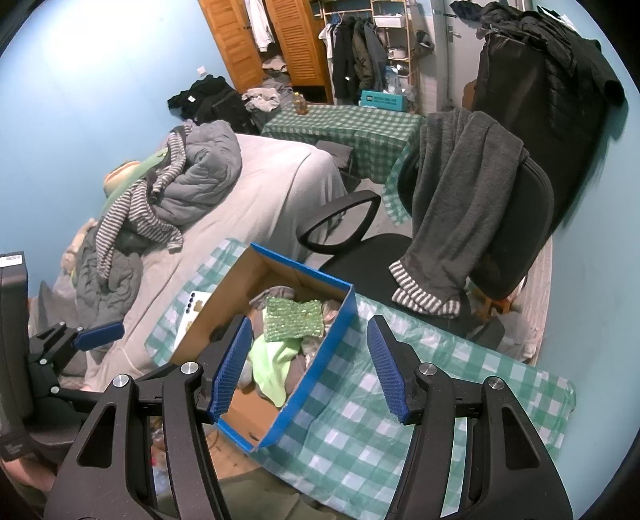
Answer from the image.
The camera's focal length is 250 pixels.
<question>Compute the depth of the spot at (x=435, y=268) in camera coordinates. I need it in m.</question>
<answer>0.66</answer>
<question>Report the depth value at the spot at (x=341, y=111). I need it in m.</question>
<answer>1.62</answer>
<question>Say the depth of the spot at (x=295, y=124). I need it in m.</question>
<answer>1.67</answer>
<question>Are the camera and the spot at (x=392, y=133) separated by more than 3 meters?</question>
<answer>No.</answer>
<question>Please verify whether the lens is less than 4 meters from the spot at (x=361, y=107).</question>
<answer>Yes.</answer>
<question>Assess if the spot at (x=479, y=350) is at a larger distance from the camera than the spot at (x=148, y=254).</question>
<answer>No.</answer>
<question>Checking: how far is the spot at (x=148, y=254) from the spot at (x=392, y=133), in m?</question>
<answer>1.59</answer>
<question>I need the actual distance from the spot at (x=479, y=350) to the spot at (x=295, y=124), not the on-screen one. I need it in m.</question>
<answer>1.82</answer>
